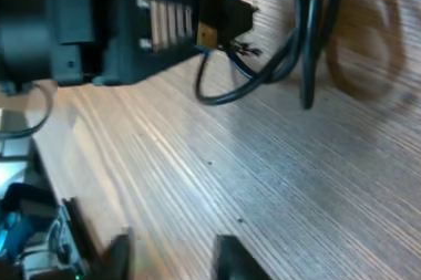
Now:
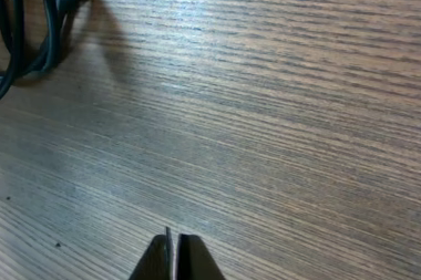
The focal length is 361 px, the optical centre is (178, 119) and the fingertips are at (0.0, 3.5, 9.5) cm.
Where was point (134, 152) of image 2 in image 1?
[360, 176]
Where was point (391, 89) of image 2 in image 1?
out of view
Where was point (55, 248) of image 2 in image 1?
[237, 222]
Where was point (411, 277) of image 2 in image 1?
out of view
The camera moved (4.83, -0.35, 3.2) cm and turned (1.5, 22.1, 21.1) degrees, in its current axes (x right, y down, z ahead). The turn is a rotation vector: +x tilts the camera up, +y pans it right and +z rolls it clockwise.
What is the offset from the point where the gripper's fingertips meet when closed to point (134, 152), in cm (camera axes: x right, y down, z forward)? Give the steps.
In image 1: (360, 176)
Lens distortion: small
Without the rotation = (360, 176) rotated by (-1.5, -22.1, -21.1) degrees = (219, 141)
Shift in x = 219 − 134 = 85 px
Pixels from centre = 219 − 178 = 41 px
Depth = (focal length × move right − pixels from centre × move ahead) / shift = (361 × 4.83 − 41 × 3.2) / 85 = (1743.63 − 131.2) / 85 = 1612.43 / 85 = 19.0 cm
Right of the camera = (x − centre x) × depth / focal length = (134 − 178) × 19.0 / 361 = -2.3 cm
Down from the camera = (y − centre y) × depth / focal length = (152 − 119) × 19.0 / 361 = 1.7 cm
Offset = (right, down, depth) − fingertips = (-2.3, 1.7, 19.0) − (0.0, 3.5, 9.5) = (-2.3, -1.8, 9.5) cm
Between the fingers? no
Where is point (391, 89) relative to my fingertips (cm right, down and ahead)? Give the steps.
In image 1: out of view, so can't triangulate
Depth ≈ 12.1 cm
Right of the camera = (x − centre x) × depth / focal length = (391 − 178) × 12.1 / 361 = 7.1 cm
Down from the camera = (y − centre y) × depth / focal length = (89 − 119) × 12.1 / 361 = -1.0 cm
Offset = (right, down, depth) − fingertips = (7.1, -1.0, 12.1) − (0.0, 3.5, 9.5) = (7.1, -4.5, 2.6) cm
Between the fingers? no
